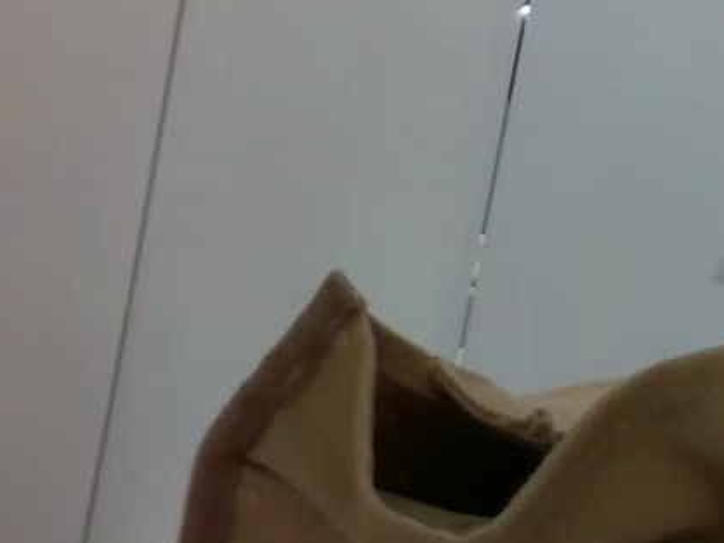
What distance separates the spot at pixel (427, 212) from the camera?
A: 135.3 cm B: 84.0 cm
=> B: 84.0 cm
What distance separates the spot at pixel (702, 153) from the camera?
A: 83.5 cm B: 27.5 cm C: 145.6 cm D: 47.9 cm
=> A: 83.5 cm
What distance separates the spot at pixel (436, 321) from the camera?
A: 88.5 cm B: 146.8 cm
=> A: 88.5 cm
What distance separates the spot at pixel (179, 42) from the camera?
A: 32.1 cm B: 57.1 cm
=> B: 57.1 cm
What distance separates the spot at pixel (521, 247) from the camera?
A: 89.2 cm B: 27.8 cm C: 159.8 cm D: 49.8 cm
=> A: 89.2 cm
